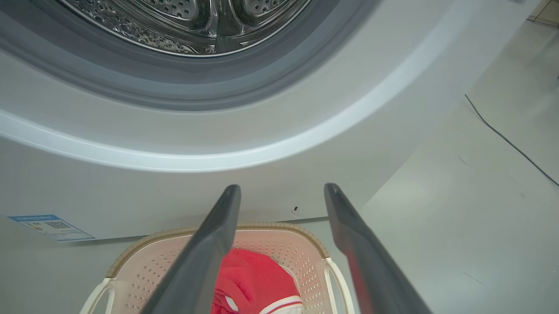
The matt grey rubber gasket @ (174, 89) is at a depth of 21 centimetres.
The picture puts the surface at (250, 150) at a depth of 27 centimetres.
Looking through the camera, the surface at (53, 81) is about 18 centimetres away.
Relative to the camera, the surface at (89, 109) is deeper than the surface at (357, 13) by 3 centimetres.
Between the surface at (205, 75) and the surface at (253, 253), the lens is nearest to the surface at (205, 75).
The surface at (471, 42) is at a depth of 18 centimetres.
